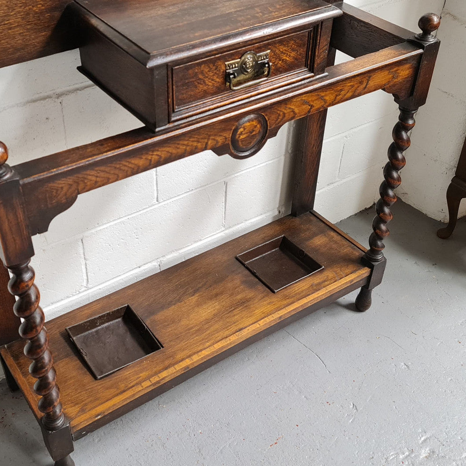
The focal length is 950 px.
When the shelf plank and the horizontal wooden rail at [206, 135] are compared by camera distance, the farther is the shelf plank.
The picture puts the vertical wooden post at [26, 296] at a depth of 1.79 m.
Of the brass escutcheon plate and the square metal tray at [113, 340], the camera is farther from the square metal tray.
